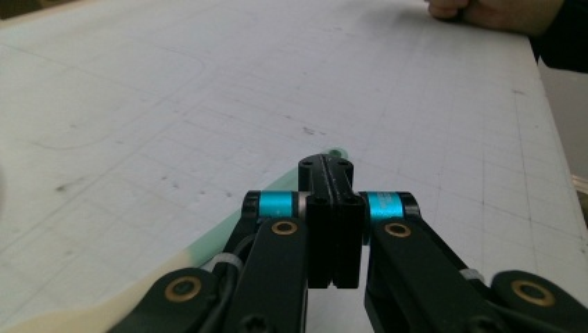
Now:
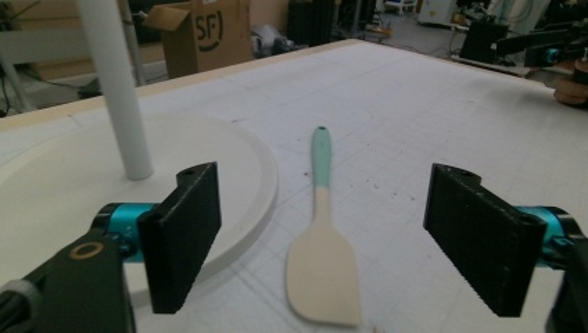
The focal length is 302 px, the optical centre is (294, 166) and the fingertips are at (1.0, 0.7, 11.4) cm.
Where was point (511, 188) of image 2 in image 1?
[369, 144]
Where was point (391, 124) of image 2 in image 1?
[228, 76]
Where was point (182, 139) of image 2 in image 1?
out of view
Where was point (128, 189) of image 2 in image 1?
out of view
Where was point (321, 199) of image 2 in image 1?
[72, 234]
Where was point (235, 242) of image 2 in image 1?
out of view
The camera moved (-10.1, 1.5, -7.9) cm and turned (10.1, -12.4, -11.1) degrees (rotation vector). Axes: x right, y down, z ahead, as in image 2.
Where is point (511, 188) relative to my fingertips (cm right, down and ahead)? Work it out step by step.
In image 1: (369, 144)
Lens distortion: small
With the camera's turn undone = (369, 144) rotated by (-10.1, 12.4, 11.1) degrees = (442, 221)
Parallax in x = 442 - 511 = -69 px
Pixels from centre = 442 - 294 = 148 px
Depth = (focal length * move right - pixels from centre * move ahead) / parallax = (302 * (-10.1) - 148 * (-7.9)) / (-69) = (-3050.2 - (-1169.2)) / (-69) = -1881 / (-69) = 27.3 cm
Right of the camera: about 19.8 cm
Down from the camera: about 1.9 cm
Offset = (right, down, depth) - fingertips = (19.8, 1.9, 27.3) - (1.0, 0.7, 11.4) = (18.8, 1.2, 15.9) cm
Between the fingers? no
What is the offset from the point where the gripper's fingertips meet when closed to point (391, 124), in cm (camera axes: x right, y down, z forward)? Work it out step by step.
In image 1: (228, 76)
Lens distortion: small
With the camera's turn undone = (228, 76) rotated by (-10.1, 12.4, 11.1) degrees = (308, 128)
Parallax in x = 308 - 391 = -83 px
Pixels from centre = 308 - 294 = 14 px
Depth = (focal length * move right - pixels from centre * move ahead) / parallax = (302 * (-10.1) - 14 * (-7.9)) / (-83) = (-3050.2 - (-110.6)) / (-83) = -2939.6 / (-83) = 35.4 cm
Right of the camera: about 11.5 cm
Down from the camera: about -5.0 cm
Offset = (right, down, depth) - fingertips = (11.5, -5.0, 35.4) - (1.0, 0.7, 11.4) = (10.5, -5.7, 24.0) cm
Between the fingers? no
